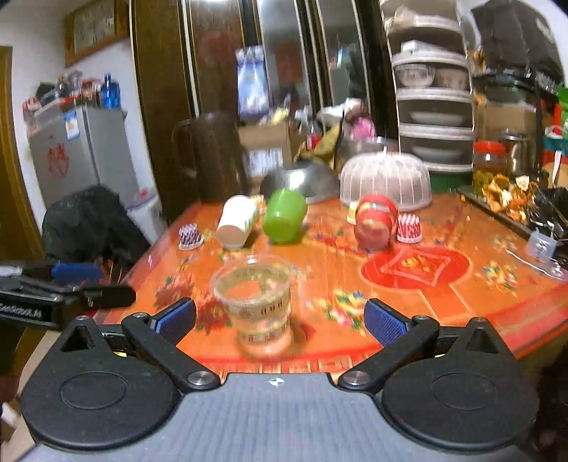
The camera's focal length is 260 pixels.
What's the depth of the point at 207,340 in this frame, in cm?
Depth: 26.2 cm.
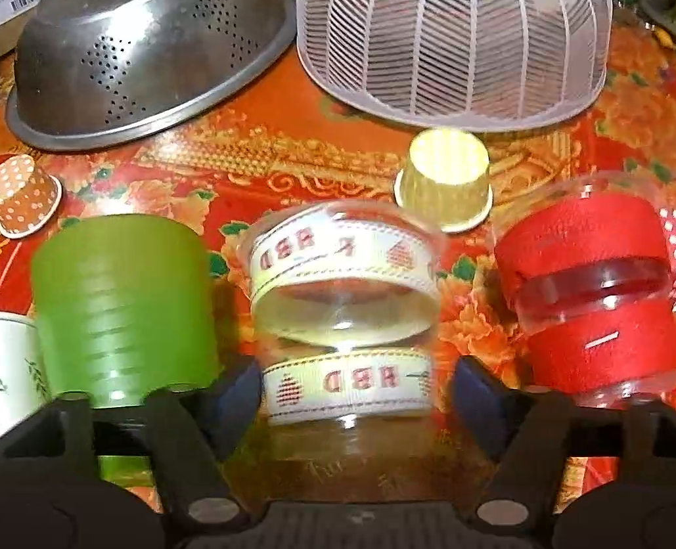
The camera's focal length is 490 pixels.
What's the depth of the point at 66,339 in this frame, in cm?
Depth: 13.6 cm.
